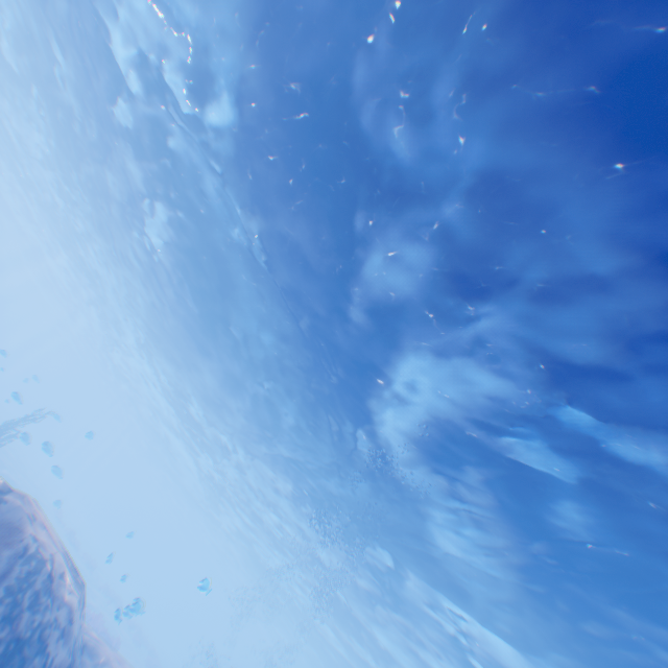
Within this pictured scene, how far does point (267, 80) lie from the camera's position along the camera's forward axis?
10328mm

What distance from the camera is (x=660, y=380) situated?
23.3ft

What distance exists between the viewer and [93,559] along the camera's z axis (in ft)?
114

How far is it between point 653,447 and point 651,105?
7.07 meters

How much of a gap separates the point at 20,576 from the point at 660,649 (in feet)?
52.7

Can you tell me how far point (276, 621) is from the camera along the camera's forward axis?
2000 inches

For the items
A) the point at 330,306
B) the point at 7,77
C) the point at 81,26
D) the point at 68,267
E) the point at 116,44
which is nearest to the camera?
the point at 330,306

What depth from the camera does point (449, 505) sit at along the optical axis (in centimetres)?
1325

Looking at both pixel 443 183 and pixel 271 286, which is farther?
pixel 271 286

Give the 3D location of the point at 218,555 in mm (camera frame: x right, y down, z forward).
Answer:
(-21053, 40487, 60969)

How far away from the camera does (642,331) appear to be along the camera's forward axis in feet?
22.7

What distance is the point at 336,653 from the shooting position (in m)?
35.0

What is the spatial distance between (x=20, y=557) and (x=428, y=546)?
1525 centimetres

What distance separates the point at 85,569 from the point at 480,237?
42477mm

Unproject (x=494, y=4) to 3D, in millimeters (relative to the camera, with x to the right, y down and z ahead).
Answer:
(3022, -6212, 6301)

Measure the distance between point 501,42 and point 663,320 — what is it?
6321mm

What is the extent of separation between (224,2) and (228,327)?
13.6 m

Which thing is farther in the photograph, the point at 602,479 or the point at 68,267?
the point at 68,267

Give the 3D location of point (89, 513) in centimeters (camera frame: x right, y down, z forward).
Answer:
(-5514, 4033, 7525)

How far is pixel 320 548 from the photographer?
81.1 ft

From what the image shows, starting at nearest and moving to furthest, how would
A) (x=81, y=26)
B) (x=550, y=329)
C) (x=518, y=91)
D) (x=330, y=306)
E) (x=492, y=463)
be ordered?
(x=518, y=91), (x=550, y=329), (x=492, y=463), (x=330, y=306), (x=81, y=26)

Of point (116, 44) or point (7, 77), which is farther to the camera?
point (7, 77)

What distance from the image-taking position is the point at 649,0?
16.9 ft
